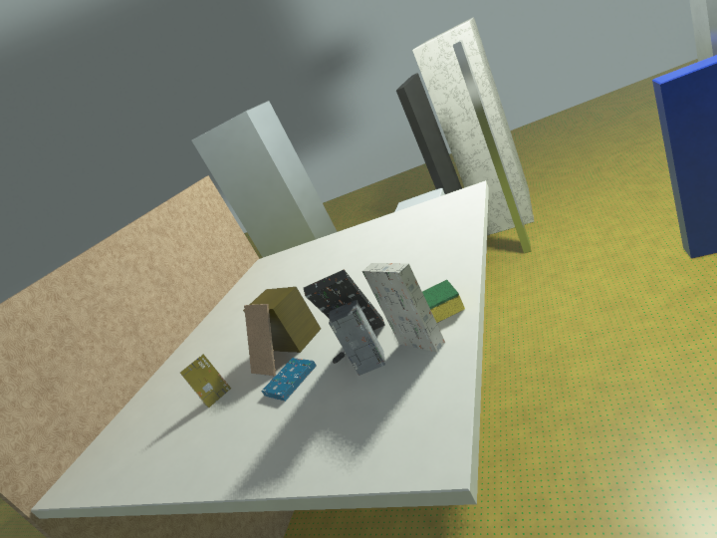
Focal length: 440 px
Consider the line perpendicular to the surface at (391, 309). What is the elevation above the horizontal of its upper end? 0 degrees.
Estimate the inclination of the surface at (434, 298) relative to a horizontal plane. 1 degree.
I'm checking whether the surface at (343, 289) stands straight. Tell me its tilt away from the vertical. 35 degrees.
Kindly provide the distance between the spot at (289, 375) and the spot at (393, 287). 32.1 cm.
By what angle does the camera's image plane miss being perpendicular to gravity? 68 degrees.
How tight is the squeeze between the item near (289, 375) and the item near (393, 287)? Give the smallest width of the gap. 19.1 cm.
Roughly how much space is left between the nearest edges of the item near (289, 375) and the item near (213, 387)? 13.3 cm.
